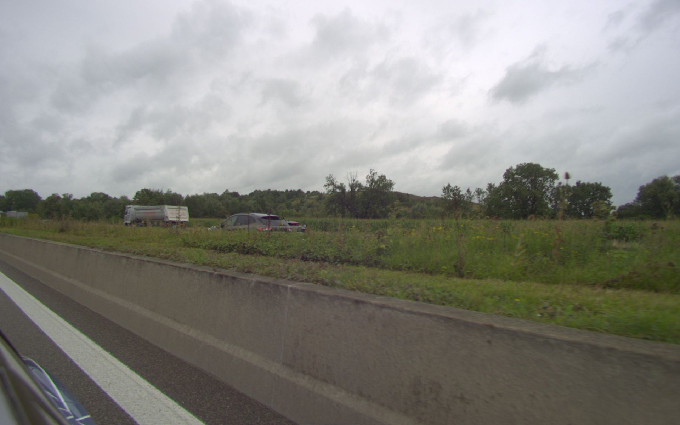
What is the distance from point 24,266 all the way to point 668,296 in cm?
1309

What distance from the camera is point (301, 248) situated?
222 inches

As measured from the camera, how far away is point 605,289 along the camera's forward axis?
2.56 metres

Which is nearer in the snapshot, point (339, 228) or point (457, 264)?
point (457, 264)

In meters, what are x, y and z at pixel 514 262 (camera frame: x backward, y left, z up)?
(-3.48, -1.77, -0.49)

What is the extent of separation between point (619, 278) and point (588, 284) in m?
0.30

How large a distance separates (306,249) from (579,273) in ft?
11.3

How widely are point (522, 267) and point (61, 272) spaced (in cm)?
902

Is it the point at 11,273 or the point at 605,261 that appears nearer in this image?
the point at 605,261

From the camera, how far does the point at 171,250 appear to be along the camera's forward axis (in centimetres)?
689

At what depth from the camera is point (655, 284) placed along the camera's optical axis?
265cm

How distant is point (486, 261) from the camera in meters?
3.73

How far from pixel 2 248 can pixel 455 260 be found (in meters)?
16.9

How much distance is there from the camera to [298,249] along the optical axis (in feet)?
18.4

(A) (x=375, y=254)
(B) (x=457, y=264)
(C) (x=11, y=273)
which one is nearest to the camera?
(B) (x=457, y=264)

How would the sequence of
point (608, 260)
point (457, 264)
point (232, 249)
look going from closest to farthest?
point (608, 260) < point (457, 264) < point (232, 249)

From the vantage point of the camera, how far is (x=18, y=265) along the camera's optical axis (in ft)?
34.0

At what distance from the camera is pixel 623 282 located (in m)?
2.73

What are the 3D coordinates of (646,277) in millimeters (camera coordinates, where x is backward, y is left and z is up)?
(-2678, -2366, -485)

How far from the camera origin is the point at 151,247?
714 cm

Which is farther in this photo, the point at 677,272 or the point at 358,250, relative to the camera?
the point at 358,250

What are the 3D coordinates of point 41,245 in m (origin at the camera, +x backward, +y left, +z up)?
(-8.93, 7.42, -0.85)

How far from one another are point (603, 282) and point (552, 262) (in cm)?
45
